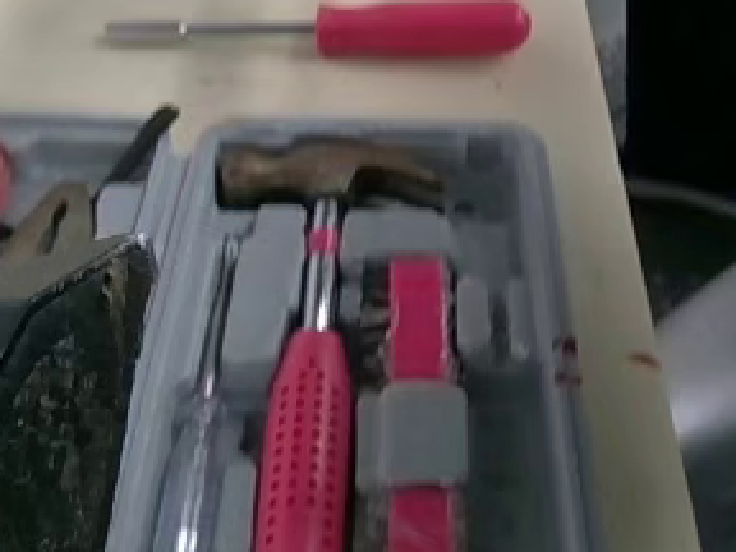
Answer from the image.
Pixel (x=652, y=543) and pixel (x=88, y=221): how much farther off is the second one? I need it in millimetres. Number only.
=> 58
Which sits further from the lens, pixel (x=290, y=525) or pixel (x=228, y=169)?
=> pixel (x=228, y=169)
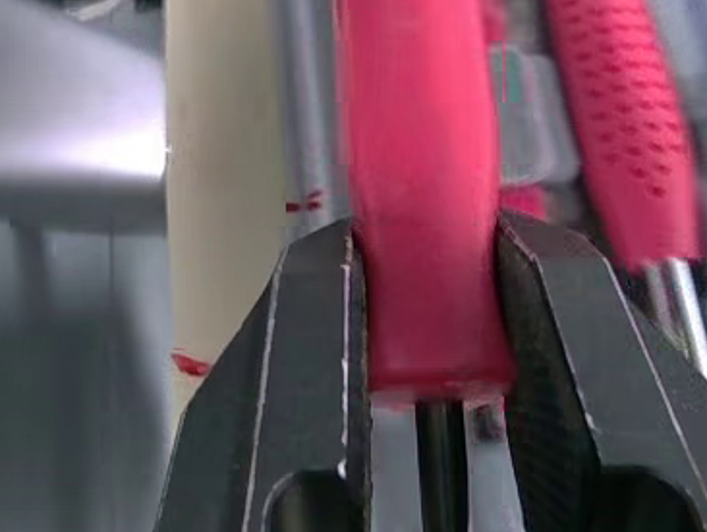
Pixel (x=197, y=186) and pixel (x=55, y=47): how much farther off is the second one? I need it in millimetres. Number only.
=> 131
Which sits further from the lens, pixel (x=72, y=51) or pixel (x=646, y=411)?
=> pixel (x=72, y=51)
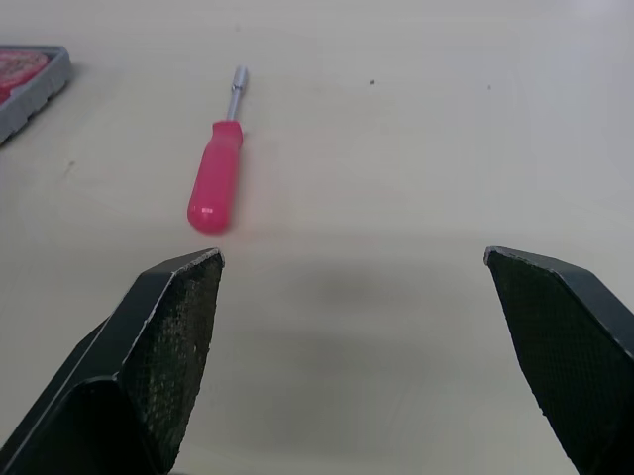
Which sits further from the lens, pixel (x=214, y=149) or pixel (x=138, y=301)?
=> pixel (x=214, y=149)
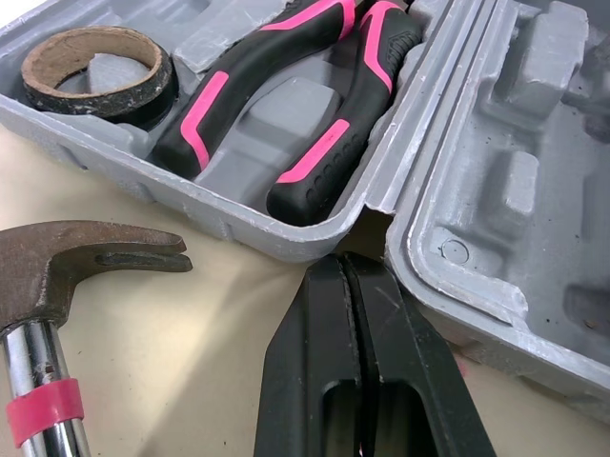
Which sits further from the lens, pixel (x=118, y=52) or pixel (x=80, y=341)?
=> pixel (x=118, y=52)
